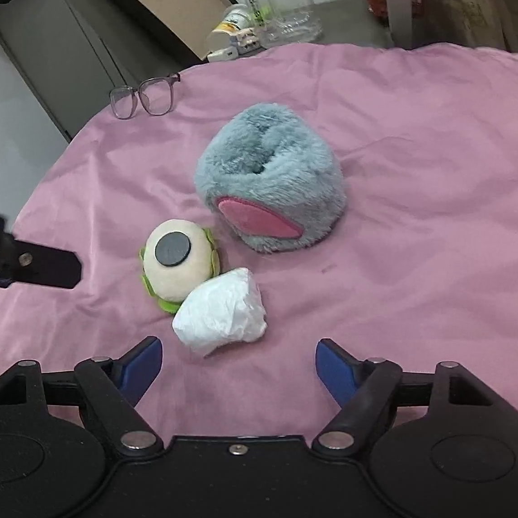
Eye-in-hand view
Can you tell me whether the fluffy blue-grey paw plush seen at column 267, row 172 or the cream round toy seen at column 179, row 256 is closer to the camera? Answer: The fluffy blue-grey paw plush.
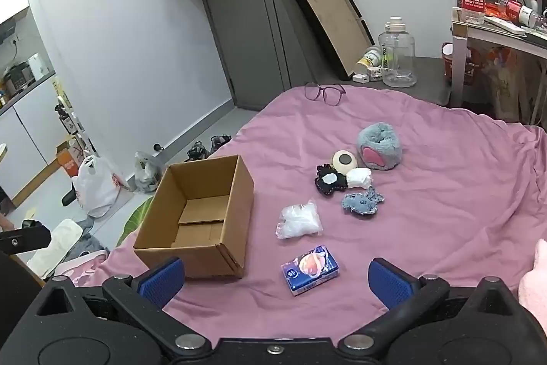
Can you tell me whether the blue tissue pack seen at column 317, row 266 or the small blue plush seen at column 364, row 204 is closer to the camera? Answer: The blue tissue pack.
